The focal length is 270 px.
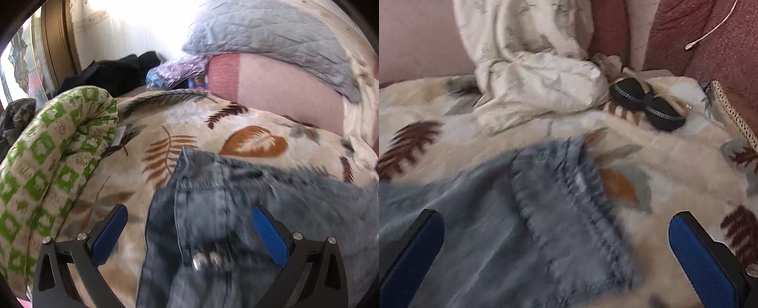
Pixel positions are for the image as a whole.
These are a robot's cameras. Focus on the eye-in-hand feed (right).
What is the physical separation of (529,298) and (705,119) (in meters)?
0.330

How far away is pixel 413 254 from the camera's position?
3.02 inches

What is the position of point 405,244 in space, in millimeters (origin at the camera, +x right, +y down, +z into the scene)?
(-54, 32, 76)

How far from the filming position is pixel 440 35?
1.218 ft

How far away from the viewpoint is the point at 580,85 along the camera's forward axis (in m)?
0.348

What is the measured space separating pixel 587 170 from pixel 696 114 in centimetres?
20.6

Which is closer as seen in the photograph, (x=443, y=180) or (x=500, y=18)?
(x=443, y=180)

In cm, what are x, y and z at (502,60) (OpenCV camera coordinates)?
(-9.6, -13.6, 37.3)

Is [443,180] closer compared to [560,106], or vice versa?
[443,180]

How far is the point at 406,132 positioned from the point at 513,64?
17.2 cm

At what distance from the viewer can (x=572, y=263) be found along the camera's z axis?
0.205 meters

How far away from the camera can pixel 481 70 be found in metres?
0.363

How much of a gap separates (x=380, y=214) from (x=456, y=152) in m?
0.117

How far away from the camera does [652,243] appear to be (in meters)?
0.232

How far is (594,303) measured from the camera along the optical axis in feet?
0.625

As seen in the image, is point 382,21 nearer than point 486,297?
No

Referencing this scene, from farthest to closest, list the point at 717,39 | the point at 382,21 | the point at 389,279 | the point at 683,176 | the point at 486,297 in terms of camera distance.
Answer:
the point at 717,39 → the point at 382,21 → the point at 683,176 → the point at 486,297 → the point at 389,279

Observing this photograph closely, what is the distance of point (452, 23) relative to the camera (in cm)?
36.9

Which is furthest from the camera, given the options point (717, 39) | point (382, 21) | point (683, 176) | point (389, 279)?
point (717, 39)

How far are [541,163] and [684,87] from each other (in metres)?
0.278

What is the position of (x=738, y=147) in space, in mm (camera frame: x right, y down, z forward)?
(232, -4, 319)

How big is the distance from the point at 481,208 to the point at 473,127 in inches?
5.44

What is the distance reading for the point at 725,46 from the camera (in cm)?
43.8
